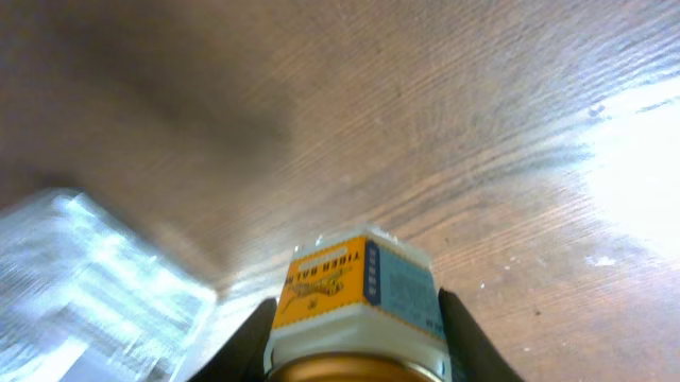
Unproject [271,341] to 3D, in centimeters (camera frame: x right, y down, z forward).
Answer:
(-1.4, 3.3, 7.6)

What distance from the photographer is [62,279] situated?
14.5 centimetres

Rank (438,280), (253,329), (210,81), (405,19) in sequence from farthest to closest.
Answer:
(438,280) > (210,81) > (405,19) > (253,329)

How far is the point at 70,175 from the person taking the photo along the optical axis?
0.588ft

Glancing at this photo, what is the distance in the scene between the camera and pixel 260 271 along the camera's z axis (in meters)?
0.198

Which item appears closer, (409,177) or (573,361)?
(409,177)

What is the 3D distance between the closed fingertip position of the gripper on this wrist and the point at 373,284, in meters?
0.024

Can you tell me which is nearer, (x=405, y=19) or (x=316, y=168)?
(x=405, y=19)

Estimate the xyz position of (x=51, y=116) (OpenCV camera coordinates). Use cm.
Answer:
(-13.6, -3.5, 16.3)

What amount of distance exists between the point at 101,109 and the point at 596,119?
0.696ft

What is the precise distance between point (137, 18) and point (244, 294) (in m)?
0.153

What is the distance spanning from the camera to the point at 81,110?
159 millimetres

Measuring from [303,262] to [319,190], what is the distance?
74 millimetres

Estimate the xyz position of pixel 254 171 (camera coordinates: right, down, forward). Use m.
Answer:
(-0.039, -0.009, 0.165)

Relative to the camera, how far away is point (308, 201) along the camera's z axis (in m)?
0.170

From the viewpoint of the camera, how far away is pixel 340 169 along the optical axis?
15.9cm

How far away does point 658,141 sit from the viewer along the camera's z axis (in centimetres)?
13.5

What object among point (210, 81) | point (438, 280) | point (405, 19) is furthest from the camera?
point (438, 280)

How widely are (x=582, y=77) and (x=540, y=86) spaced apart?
15 millimetres

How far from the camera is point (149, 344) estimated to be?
0.158 m

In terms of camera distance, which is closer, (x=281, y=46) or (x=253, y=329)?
(x=253, y=329)

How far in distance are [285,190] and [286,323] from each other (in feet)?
0.317

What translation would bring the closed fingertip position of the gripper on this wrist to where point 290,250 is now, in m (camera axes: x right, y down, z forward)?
(-0.025, -0.002, 0.093)

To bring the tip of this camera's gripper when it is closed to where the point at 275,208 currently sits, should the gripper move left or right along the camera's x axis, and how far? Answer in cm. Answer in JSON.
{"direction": "left", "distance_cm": 3.1}

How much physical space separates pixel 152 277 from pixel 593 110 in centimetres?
21.6

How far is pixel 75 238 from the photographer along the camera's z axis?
160 millimetres

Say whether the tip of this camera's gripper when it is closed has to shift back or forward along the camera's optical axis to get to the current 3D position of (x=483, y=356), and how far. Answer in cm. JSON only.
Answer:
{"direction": "back", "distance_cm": 3.2}
